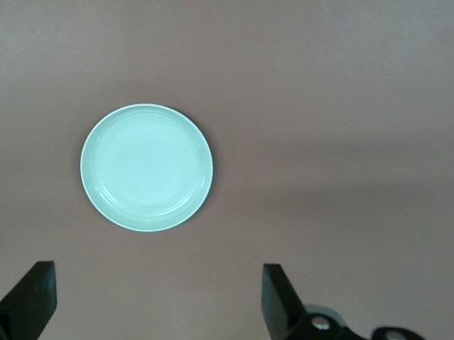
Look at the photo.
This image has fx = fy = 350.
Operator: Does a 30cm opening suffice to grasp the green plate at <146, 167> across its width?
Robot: Yes.
